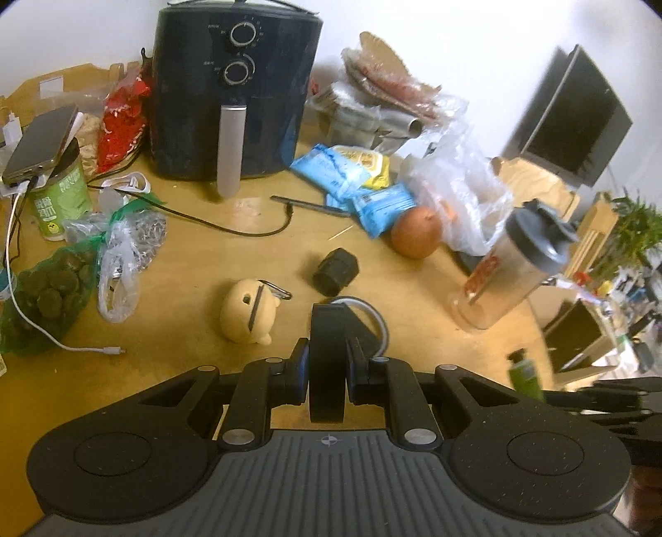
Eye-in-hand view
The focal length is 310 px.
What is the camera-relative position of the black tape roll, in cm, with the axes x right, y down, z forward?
[-0.1, 2.6, 12.1]
